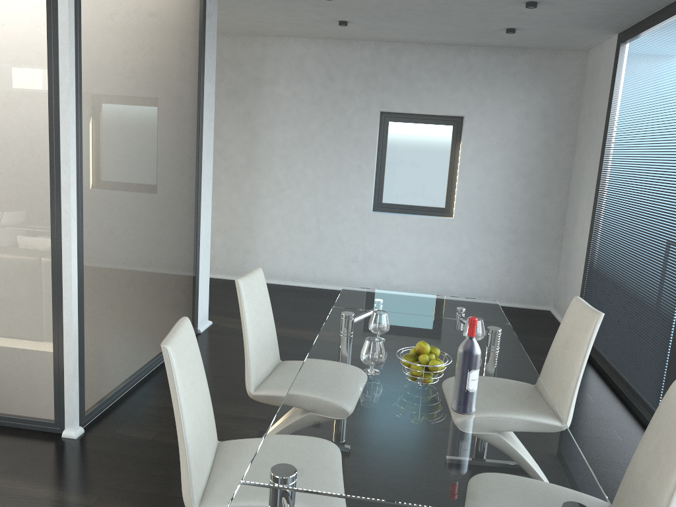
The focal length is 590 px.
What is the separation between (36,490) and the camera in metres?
2.60

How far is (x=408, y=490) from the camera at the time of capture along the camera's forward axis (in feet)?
4.90

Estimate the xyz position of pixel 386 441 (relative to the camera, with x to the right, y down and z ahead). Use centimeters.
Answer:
(14, 56, 173)

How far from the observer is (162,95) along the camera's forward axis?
3.78 metres

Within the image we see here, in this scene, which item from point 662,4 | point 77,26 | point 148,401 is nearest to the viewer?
point 77,26

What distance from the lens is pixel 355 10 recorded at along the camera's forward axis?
484 cm

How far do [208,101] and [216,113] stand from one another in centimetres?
192

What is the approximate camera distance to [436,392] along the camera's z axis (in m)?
2.12

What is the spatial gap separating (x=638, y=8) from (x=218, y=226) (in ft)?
14.9

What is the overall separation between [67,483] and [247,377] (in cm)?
94

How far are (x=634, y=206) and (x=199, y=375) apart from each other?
3623 mm

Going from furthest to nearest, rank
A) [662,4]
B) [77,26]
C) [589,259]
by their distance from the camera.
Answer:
[589,259] > [662,4] > [77,26]

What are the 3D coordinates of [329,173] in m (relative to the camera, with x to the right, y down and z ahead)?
(-0.10, -0.87, 6.43)

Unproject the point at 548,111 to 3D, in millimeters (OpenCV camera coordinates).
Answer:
(2174, -1466, 6033)

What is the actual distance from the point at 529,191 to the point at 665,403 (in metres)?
4.68

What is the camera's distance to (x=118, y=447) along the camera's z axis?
2.99 meters

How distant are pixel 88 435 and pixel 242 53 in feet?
14.8

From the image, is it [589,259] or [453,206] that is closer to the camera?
[589,259]

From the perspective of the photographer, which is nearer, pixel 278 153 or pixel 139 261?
pixel 139 261

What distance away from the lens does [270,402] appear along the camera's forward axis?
105 inches

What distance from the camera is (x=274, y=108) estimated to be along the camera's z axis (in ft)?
21.0

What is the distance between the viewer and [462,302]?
3454mm

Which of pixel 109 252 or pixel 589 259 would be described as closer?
pixel 109 252
